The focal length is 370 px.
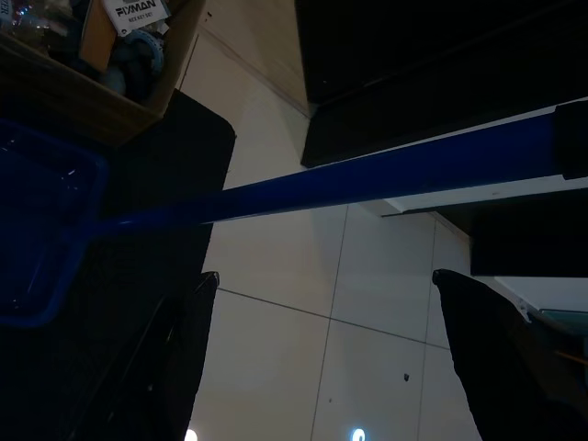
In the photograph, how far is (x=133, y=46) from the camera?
0.499 m

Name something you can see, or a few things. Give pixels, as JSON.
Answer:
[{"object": "blue dustpan", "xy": [41, 231]}, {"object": "white skirting", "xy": [478, 188]}, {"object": "white label", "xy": [136, 12]}, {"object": "black mat", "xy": [120, 313]}]

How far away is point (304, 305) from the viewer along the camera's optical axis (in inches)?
34.27

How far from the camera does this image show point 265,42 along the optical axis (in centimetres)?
86.1

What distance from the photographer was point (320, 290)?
0.899 m

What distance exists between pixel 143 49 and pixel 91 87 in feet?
0.355

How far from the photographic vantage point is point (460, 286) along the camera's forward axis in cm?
9.4

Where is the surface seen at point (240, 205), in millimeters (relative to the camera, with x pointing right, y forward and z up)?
(-26, 189, 3)

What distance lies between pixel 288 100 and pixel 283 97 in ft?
0.054

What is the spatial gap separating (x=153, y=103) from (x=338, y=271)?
612 millimetres

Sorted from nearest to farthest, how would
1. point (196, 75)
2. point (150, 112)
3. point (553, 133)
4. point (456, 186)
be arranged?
point (553, 133), point (456, 186), point (150, 112), point (196, 75)

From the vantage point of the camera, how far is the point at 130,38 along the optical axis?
0.493m

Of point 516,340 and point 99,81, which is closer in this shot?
point 516,340

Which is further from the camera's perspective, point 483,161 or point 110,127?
point 110,127

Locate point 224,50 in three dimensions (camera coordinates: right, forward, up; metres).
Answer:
(-0.142, 0.794, 0.350)

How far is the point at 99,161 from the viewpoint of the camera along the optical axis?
499 mm

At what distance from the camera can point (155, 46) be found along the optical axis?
19.89 inches

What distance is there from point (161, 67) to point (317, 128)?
1.471 feet
